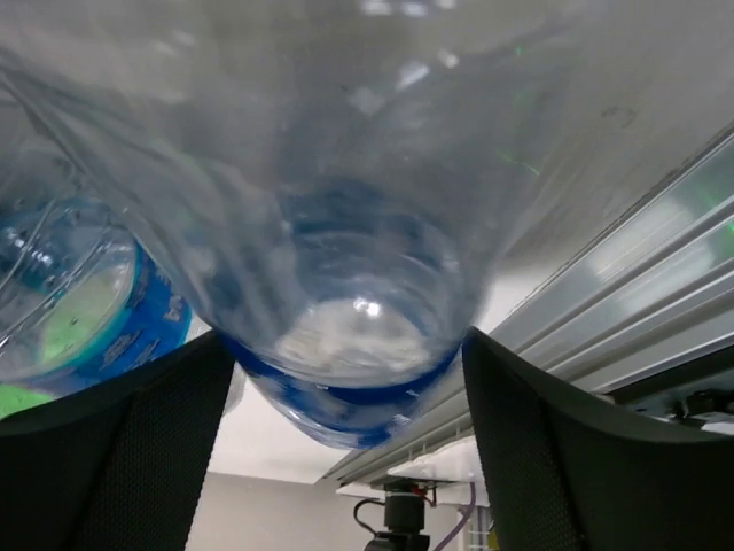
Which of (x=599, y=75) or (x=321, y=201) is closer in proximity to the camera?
(x=599, y=75)

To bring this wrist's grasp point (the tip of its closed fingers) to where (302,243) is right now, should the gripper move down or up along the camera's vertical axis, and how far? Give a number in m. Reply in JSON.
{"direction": "up", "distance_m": 0.028}

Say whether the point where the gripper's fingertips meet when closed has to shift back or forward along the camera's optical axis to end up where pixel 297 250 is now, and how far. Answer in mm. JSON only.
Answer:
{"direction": "back", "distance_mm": 20}

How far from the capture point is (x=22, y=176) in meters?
0.12

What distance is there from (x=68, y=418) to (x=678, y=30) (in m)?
0.13

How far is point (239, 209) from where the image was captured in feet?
0.41

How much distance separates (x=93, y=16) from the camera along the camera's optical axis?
0.09m

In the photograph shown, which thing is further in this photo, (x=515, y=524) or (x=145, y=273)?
(x=145, y=273)

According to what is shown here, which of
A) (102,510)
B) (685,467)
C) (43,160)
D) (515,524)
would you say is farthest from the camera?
(43,160)

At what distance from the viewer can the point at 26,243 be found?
0.411 feet

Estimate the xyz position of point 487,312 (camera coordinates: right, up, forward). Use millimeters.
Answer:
(49, -12, 184)

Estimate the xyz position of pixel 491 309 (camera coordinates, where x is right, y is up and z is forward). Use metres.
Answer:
(0.051, -0.011, 0.184)

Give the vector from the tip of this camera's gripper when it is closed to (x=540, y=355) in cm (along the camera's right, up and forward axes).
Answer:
(9.9, -2.2, 8.9)

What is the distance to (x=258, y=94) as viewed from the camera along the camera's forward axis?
9.7 centimetres

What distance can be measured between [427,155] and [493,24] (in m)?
0.03

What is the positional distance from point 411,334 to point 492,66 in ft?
0.27

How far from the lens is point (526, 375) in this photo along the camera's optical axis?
0.327 ft

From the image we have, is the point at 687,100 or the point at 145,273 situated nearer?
the point at 687,100

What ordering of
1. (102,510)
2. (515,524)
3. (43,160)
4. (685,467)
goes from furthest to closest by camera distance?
(43,160)
(515,524)
(102,510)
(685,467)

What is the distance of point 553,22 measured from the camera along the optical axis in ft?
0.27

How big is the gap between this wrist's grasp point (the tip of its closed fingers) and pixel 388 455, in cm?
46.7

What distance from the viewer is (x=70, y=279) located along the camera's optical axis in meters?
0.13

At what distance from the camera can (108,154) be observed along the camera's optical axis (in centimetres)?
11.6

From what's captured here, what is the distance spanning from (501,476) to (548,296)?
0.321 ft

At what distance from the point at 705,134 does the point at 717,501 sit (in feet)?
0.30

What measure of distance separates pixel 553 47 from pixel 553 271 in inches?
3.39

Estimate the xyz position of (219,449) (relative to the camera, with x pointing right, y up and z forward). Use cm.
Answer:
(-20.2, -22.8, 61.1)
